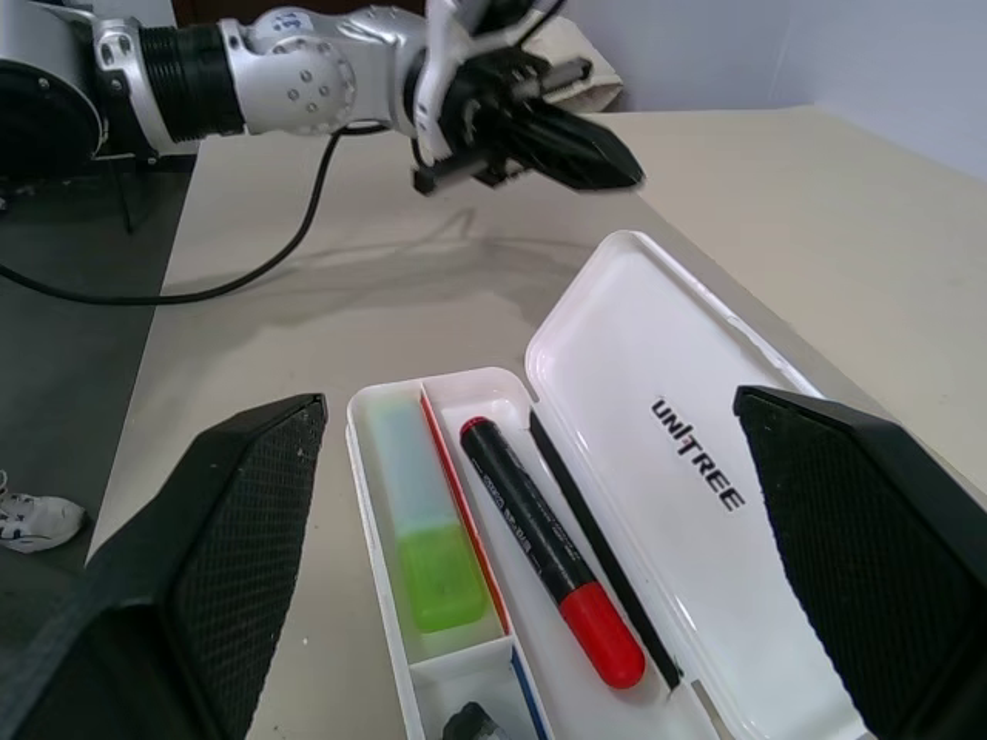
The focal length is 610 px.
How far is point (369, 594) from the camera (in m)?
0.23
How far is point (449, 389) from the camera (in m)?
0.30
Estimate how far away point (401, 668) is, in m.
0.20
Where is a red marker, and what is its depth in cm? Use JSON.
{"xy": [614, 654], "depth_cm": 20.1}
